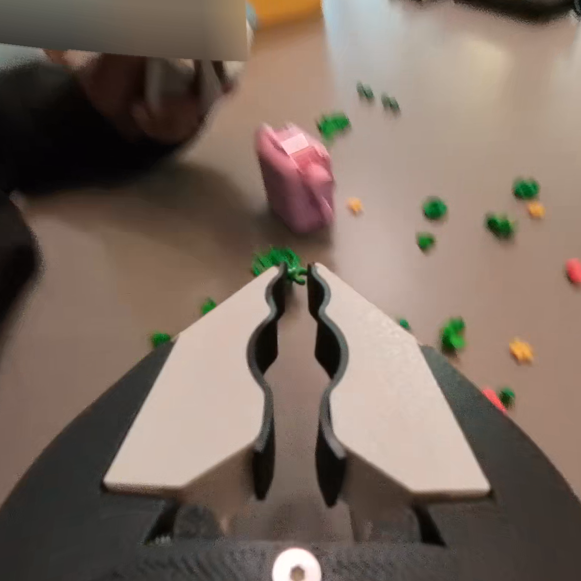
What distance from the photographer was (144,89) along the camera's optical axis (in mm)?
291

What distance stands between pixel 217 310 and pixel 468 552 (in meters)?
0.076

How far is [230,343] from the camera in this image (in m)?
0.094

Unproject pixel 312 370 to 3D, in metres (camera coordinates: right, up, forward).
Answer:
(0.011, -0.042, 0.205)

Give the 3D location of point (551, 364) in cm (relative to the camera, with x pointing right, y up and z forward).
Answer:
(12.7, -3.6, 18.8)

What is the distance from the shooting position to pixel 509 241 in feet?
0.792

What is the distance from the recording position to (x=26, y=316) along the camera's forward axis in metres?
0.258

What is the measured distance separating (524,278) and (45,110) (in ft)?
1.201

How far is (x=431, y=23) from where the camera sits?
467 millimetres

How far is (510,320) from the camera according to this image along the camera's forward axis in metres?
0.207

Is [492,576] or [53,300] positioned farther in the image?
[53,300]

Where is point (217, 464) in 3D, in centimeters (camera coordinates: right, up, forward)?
(-1.2, -3.0, 6.6)

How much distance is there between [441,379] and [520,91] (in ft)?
1.216

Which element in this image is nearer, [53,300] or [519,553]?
[519,553]

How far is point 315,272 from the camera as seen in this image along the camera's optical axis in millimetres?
125

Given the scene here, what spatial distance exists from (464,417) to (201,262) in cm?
21.9

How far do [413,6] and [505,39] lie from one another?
0.148 metres

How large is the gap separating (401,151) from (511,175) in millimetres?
83

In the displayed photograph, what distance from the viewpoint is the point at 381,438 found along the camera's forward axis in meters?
0.071

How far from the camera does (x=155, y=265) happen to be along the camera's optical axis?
0.272m
